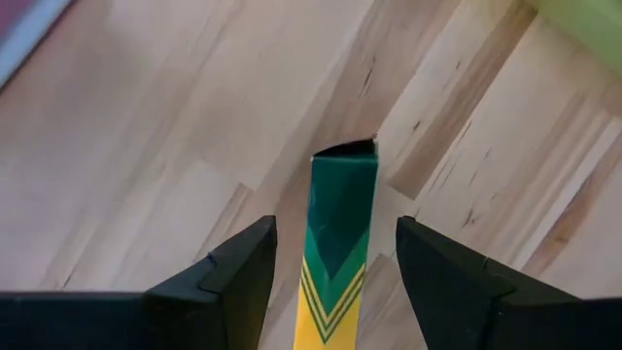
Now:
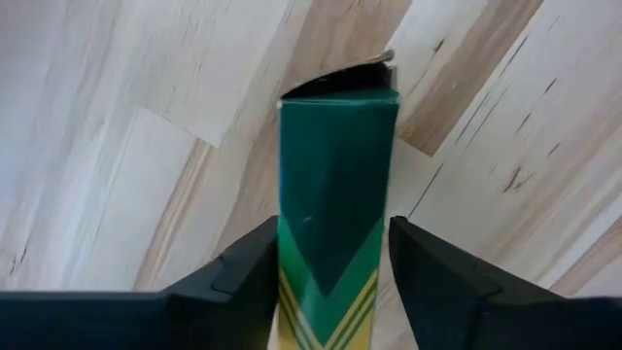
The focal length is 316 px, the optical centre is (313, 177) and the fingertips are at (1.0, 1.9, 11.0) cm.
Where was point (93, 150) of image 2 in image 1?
[152, 190]
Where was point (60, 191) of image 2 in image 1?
[115, 223]
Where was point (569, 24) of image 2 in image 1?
[496, 116]
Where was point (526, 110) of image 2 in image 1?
[474, 169]
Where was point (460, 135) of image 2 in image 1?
[432, 185]
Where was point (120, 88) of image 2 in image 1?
[183, 144]
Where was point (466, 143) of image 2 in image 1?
[436, 191]
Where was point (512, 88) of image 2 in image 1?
[464, 154]
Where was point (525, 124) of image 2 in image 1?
[474, 179]
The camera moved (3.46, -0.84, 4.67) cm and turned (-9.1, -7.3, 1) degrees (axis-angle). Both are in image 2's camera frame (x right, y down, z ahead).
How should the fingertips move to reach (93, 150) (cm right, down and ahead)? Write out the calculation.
Match in image 1: (152, 190)
Lens distortion: small
Corrected for the turn = (152, 190) rotated by (9.1, 7.3, -1) degrees = (199, 143)
Disparity in x = 199 − 93 = 106 px
Pixels from centre = 199 − 313 = -114 px
Depth = (focal length × move right − pixels from centre × move ahead) ÷ disparity = (316 × 3.46 − (-114) × 4.67) ÷ 106 = (1093.36 − (-532.38)) ÷ 106 = 1625.74 ÷ 106 = 15.3 cm
Right of the camera ≈ -10.8 cm
Down from the camera ≈ -1.4 cm
Offset = (right, down, depth) − fingertips = (-10.8, -1.4, 15.3) − (1.0, 1.9, 11.0) = (-11.8, -3.3, 4.3) cm
Between the fingers? no
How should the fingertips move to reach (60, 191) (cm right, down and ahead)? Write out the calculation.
Match in image 1: (115, 223)
Lens distortion: small
Corrected for the turn = (115, 223) rotated by (9.1, 7.3, -1) degrees = (169, 174)
Disparity in x = 169 − 60 = 109 px
Pixels from centre = 169 − 313 = -144 px
Depth = (focal length × move right − pixels from centre × move ahead) ÷ disparity = (316 × 3.46 − (-144) × 4.67) ÷ 109 = (1093.36 − (-672.48)) ÷ 109 = 1765.84 ÷ 109 = 16.2 cm
Right of the camera ≈ -13.2 cm
Down from the camera ≈ 0.7 cm
Offset = (right, down, depth) − fingertips = (-13.2, 0.7, 16.2) − (1.0, 1.9, 11.0) = (-14.2, -1.2, 5.2) cm
Between the fingers? no
